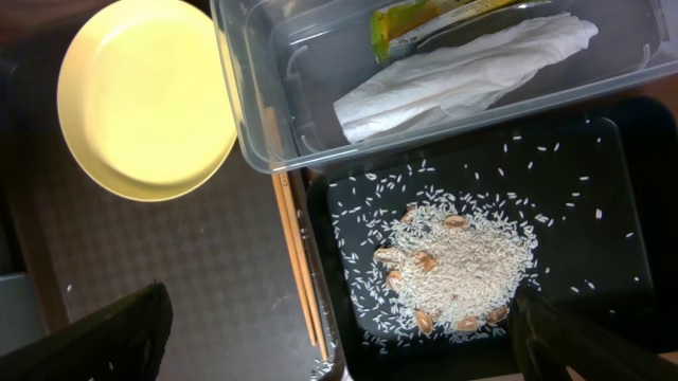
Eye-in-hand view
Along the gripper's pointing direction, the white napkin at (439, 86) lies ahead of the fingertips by 20 cm.
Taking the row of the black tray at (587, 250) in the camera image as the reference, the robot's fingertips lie below it.
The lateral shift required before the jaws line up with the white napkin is 8 cm right.
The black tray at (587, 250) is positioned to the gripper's right.
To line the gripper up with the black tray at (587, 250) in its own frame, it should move 21 cm right and 9 cm down.
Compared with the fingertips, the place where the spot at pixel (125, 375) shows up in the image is lower.
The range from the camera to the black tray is 28 cm.
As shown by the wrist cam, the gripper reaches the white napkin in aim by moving up.
